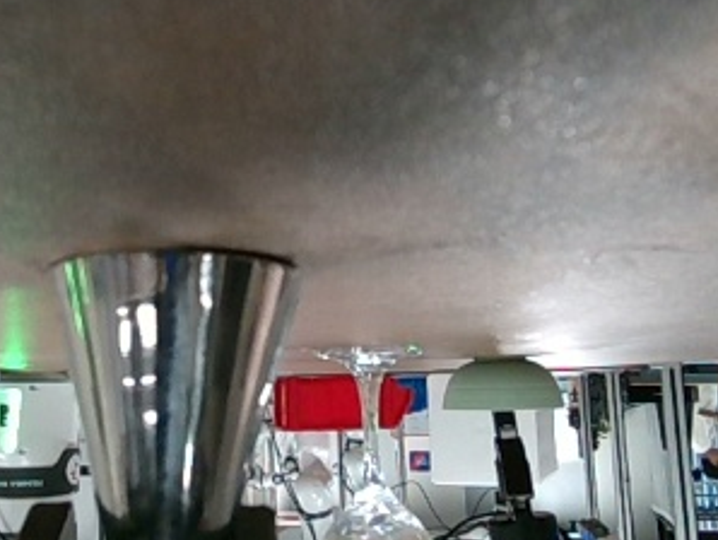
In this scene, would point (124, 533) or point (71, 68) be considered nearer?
point (71, 68)

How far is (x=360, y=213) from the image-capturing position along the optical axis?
0.113 metres

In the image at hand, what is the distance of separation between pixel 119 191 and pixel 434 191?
1.35 inches

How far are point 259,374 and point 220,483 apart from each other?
0.018 meters

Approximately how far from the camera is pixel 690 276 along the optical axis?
21.6 cm

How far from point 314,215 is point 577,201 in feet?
0.101

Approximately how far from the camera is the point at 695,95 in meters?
0.073

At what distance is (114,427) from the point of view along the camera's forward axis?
0.133 metres

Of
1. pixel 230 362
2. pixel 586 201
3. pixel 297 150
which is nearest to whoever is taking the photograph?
pixel 297 150

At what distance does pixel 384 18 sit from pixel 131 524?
0.327ft

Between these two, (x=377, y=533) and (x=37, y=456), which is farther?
(x=37, y=456)

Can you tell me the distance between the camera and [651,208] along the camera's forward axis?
12.5 cm

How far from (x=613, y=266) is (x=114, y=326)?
99 millimetres

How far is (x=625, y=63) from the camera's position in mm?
65

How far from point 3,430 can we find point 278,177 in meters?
1.082

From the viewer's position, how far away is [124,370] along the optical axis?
0.132 meters

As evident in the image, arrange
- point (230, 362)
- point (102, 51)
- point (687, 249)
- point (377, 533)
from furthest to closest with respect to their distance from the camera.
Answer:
1. point (377, 533)
2. point (687, 249)
3. point (230, 362)
4. point (102, 51)

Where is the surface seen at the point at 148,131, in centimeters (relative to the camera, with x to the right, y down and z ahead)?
(-1.7, -1.1, 7.3)

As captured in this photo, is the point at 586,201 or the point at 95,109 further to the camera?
the point at 586,201

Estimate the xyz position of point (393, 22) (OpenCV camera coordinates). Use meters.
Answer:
(0.002, -0.014, 0.054)

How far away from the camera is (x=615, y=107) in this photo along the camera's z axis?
3.00 inches

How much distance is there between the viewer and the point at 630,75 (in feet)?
0.221

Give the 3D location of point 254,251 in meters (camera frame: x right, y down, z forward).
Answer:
(-0.016, -0.003, 0.140)
